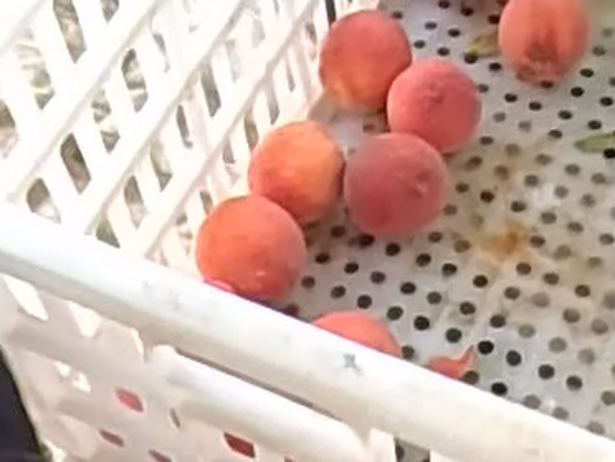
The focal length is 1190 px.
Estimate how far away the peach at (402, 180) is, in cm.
70.7
